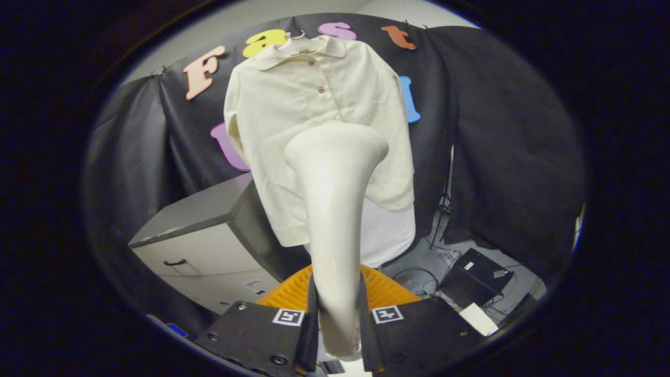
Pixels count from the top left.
### What is the distance between the camera and the surface at [258, 212], in m?
About 0.366 metres

### What is the distance between the camera and the surface at [383, 169], in m?
About 0.408 metres

### What is the distance between the camera and the surface at [416, 273], in m?
About 0.990 metres

